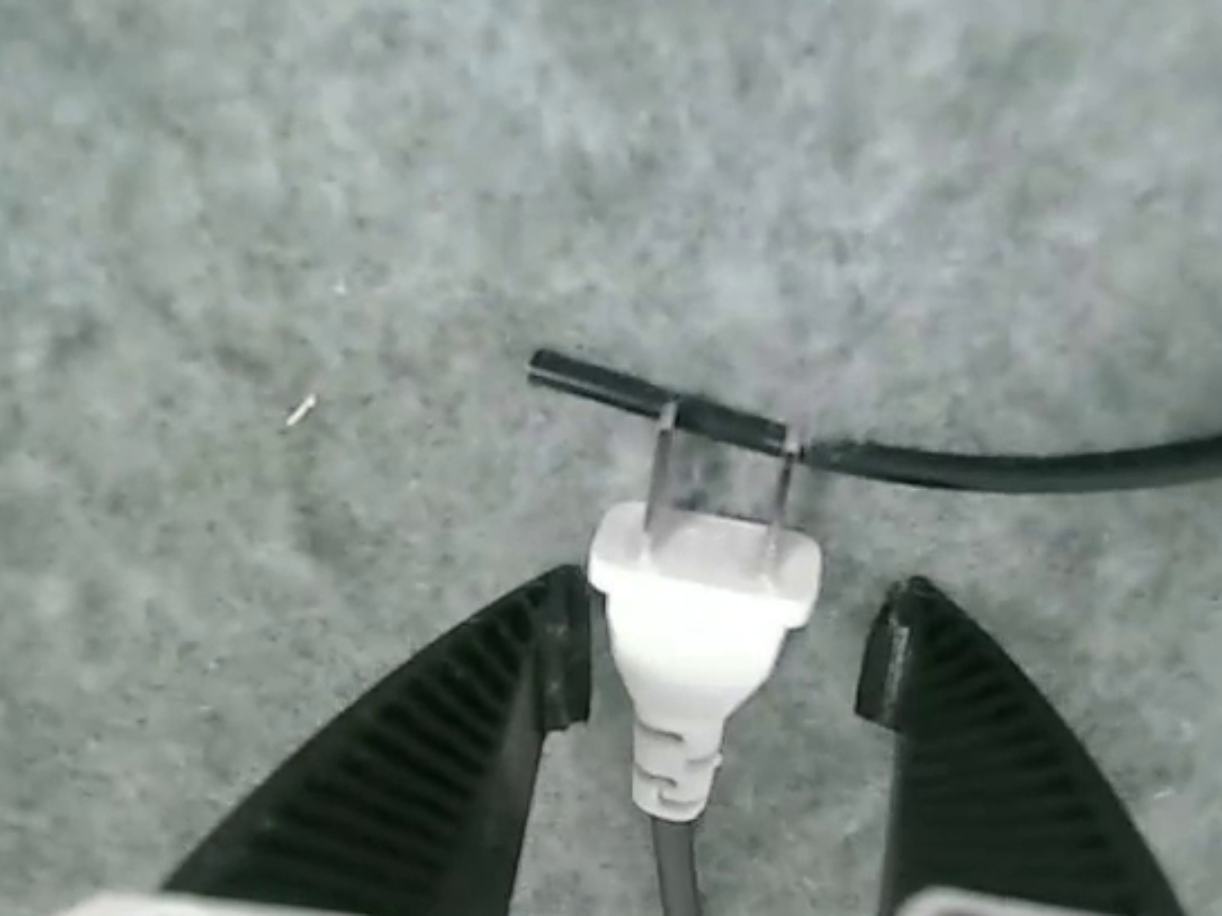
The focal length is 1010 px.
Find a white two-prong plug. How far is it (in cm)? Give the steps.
Pixel: (707, 590)
Endpoints: (590, 556), (778, 659)
Size in the image = sqrt((778 - 590)^2 + (659 - 556)^2) = 214 px
Physical size ≈ 2.4 cm
Depth = focal length * physical size / size in the image = 1010 * 2.4 / 214 = 11.3 cm
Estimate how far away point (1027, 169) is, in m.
0.10
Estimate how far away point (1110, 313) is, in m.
0.10
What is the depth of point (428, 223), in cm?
10.5
